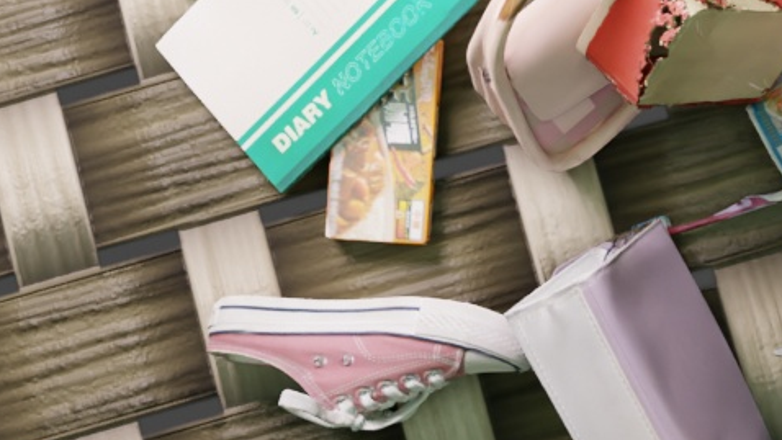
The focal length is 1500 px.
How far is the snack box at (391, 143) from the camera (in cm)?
110.8
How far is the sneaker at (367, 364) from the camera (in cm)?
105.4
